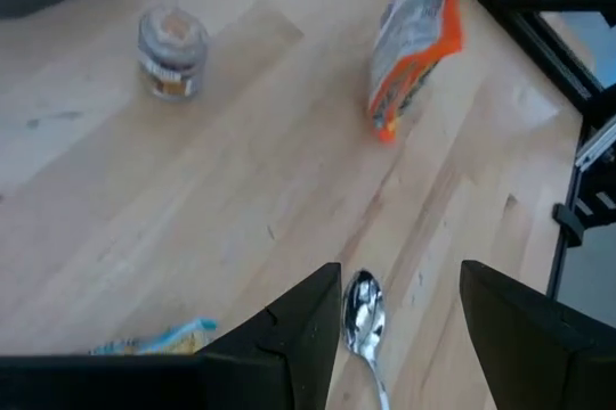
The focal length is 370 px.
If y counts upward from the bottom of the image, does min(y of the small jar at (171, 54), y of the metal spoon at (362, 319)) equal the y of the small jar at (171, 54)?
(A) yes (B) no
B
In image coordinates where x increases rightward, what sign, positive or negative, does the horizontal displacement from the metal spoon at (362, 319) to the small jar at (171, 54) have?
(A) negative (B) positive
A
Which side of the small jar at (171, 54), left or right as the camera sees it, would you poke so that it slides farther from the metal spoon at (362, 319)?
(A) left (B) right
B
